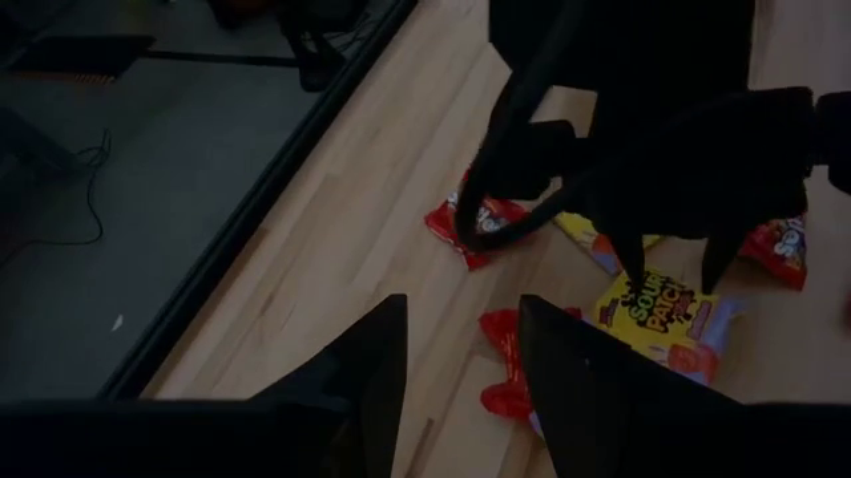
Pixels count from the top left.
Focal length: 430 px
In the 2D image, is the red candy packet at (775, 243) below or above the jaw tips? Above.
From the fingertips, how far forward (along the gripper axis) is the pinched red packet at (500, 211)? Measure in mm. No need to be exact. 231 mm.
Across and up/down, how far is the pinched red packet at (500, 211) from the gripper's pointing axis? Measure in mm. Right 46 mm / down 37 mm.
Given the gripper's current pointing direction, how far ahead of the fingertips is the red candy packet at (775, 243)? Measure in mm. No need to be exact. 152 mm.
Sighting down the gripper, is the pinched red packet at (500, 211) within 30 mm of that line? No.
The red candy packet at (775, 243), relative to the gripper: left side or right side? Right.
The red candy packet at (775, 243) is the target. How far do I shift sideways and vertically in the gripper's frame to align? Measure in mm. Right 204 mm / down 35 mm.
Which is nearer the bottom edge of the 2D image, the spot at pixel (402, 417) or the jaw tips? The spot at pixel (402, 417).
